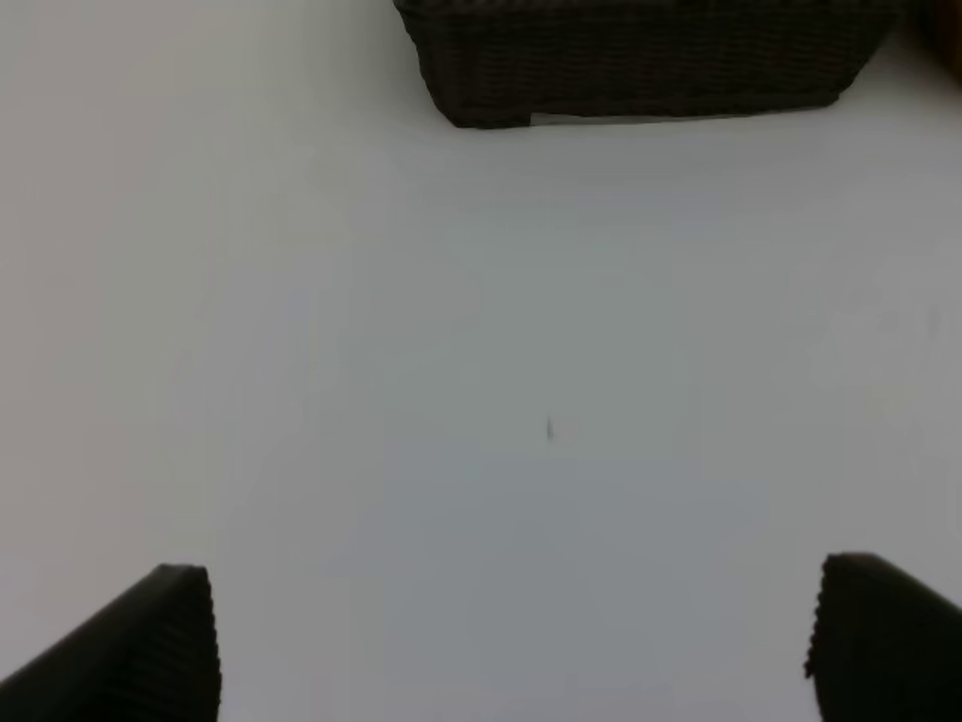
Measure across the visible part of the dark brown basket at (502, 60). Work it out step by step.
Real size ~ 23.7 cm
Edges: (420, 63), (863, 63)
Size in the image = 863 - 420 = 443 px
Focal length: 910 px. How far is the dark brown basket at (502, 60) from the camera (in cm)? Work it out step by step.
Depth = focal length * real size / size in the image = 910 * 23.7 / 443 = 48.7 cm
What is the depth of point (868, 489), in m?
0.40
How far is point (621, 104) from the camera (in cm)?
50.5
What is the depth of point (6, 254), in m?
0.46
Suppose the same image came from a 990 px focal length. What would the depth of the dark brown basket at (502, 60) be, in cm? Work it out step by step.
Depth = focal length * real size / size in the image = 990 * 23.7 / 443 = 53.0 cm
